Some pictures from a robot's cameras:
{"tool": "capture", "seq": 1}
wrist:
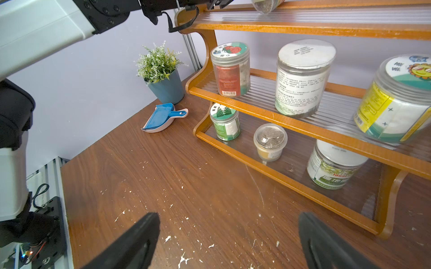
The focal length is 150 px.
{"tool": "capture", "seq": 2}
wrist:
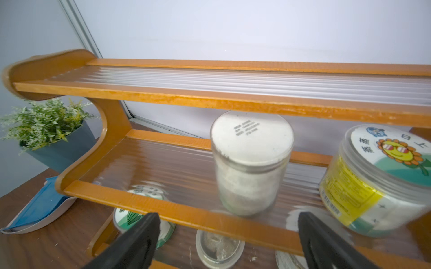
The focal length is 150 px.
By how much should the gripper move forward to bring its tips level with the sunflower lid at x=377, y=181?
Approx. 1.5 in
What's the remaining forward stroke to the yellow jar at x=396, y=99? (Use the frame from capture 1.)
Approx. 4.7 in
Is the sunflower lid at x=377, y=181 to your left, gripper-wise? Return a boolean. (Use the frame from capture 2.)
False
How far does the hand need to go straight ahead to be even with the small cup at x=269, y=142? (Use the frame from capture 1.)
Approx. 10.4 in
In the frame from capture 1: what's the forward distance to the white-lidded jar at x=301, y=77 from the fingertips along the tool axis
Approx. 7.2 in
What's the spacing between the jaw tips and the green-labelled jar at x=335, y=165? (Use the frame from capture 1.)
Approx. 10.6 in
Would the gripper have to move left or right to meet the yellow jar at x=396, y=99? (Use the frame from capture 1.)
Right
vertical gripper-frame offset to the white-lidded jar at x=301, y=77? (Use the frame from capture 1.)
Up by 2.3 in
